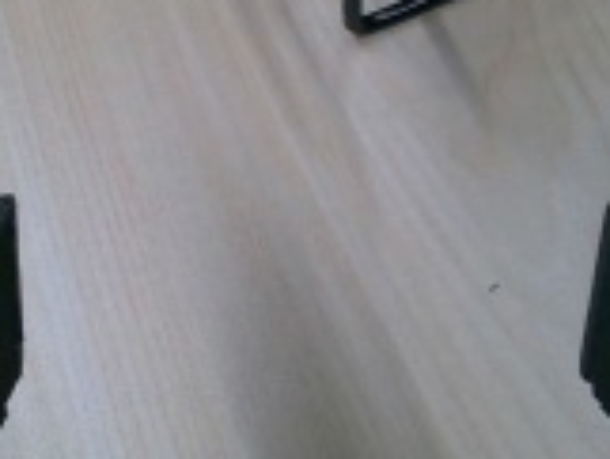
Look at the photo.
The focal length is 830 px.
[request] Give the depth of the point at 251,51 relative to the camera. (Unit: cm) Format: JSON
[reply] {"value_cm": 18.8}
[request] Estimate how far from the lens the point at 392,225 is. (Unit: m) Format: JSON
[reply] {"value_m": 0.171}
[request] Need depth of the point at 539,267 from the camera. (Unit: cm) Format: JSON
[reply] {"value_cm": 16.7}
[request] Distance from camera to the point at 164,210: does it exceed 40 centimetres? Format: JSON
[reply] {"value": false}
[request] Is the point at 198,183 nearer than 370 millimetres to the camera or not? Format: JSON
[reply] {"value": true}
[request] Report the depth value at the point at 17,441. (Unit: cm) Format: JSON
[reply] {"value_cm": 15.9}
